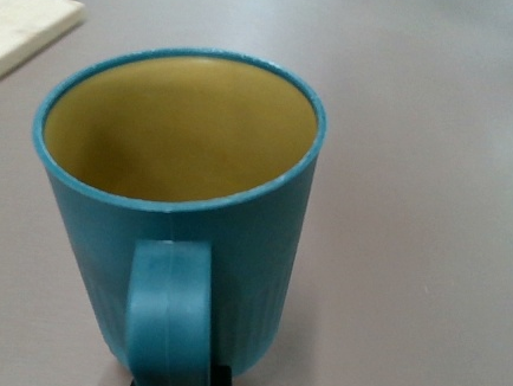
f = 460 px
With only the camera's flash as light, would the handle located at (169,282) receive more flash light than the cup?
Yes
Scanning this image right to left, as in Arabic, would you reach the handle before or after the centre?
After
